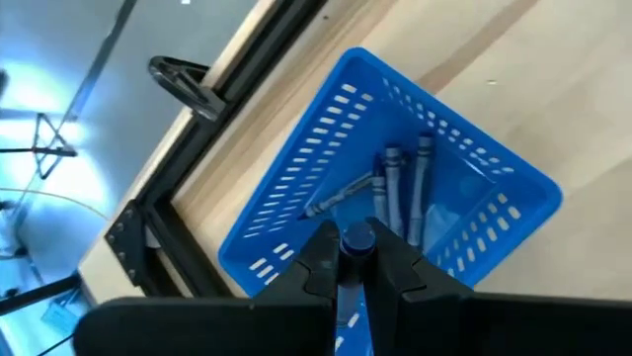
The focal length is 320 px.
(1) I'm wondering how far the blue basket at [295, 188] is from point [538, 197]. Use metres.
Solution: 0.130m
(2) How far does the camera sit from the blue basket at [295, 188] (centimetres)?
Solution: 20.7cm
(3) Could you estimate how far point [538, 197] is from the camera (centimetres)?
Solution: 12.9cm
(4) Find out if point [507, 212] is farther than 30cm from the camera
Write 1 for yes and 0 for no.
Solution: 0
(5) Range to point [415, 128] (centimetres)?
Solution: 19.3cm
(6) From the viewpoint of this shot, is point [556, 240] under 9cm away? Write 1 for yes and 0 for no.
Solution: 0
